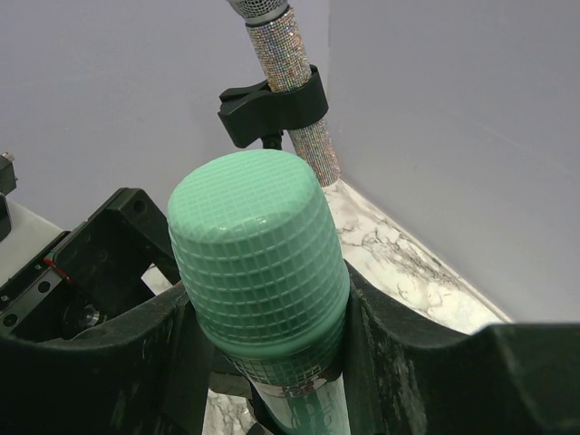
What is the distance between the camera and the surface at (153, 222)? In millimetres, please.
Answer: 213 mm
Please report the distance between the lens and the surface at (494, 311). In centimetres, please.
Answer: 52.1 cm
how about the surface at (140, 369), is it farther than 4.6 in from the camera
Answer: Nope
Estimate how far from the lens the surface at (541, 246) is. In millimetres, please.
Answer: 428 mm
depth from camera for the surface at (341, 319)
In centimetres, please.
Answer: 10.4 cm
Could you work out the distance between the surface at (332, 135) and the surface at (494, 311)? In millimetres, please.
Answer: 414 mm
